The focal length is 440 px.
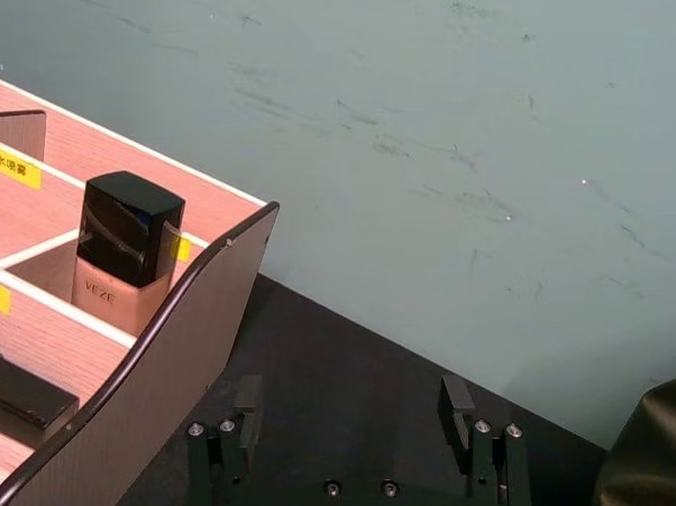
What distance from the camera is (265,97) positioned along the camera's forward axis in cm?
40.4

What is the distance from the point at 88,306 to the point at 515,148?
0.325 meters

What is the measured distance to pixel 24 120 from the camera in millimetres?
264

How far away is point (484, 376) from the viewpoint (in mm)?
437

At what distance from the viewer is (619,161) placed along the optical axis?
343 millimetres

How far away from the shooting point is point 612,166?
345 millimetres

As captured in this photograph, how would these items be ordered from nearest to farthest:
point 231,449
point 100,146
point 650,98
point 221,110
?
point 231,449 → point 100,146 → point 650,98 → point 221,110

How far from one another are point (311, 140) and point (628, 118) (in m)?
0.253

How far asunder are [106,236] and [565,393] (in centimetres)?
41.5

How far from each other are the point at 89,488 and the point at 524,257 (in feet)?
1.152

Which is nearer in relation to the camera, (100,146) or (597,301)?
(100,146)

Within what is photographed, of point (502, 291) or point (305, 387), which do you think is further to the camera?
point (502, 291)

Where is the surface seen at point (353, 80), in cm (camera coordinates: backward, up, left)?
(-37.7, 14.8, -1.3)

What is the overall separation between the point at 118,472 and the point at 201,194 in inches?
6.10

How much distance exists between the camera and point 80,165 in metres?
0.285

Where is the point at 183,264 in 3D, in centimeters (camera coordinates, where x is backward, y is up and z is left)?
(-22.7, -0.6, 8.0)

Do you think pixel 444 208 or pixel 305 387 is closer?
pixel 305 387

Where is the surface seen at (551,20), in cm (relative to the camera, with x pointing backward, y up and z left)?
(-32.4, 17.1, -15.7)

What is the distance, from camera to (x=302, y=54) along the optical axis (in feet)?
1.253

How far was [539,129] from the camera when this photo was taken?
351 millimetres

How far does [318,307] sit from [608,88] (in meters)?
0.302

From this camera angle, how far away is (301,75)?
1.275 feet

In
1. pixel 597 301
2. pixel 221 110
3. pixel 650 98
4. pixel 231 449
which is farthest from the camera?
pixel 221 110
